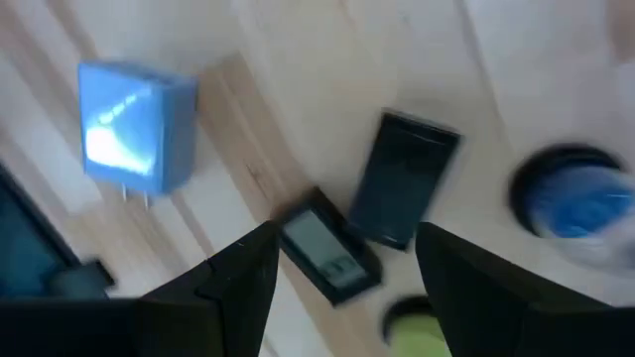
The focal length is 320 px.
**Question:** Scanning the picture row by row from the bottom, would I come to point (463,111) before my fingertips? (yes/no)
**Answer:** No.

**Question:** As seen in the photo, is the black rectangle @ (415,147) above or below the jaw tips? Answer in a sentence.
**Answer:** The black rectangle @ (415,147) appears above the jaw tips in the photo.

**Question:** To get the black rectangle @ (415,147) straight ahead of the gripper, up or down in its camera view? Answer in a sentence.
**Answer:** Head up to aim at the black rectangle @ (415,147).

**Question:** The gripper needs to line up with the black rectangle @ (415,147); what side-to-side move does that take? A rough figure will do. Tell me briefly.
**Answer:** Probably 29 millimetres to the right.

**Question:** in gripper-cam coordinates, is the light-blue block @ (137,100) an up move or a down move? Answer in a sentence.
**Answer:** The gripper should go up.

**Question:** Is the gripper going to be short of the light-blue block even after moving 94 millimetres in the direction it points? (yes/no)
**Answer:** No.

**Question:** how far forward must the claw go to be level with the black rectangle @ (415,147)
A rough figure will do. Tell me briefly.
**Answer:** 34 millimetres ahead.

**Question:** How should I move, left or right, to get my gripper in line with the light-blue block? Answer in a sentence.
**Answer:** Pretty sure it's left.

